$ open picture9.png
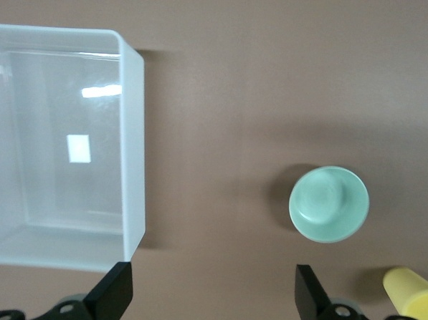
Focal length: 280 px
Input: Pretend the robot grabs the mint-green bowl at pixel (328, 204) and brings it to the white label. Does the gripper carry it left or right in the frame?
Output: left
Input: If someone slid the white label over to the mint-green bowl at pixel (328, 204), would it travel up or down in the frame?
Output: down
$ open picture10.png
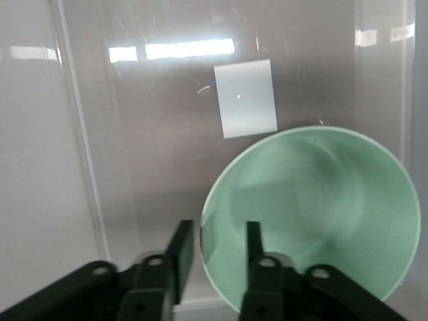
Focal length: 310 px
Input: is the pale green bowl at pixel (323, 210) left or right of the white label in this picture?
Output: right
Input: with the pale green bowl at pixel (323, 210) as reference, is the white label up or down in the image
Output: up
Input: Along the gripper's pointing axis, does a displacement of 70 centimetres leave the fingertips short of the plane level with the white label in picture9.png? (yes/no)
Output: no
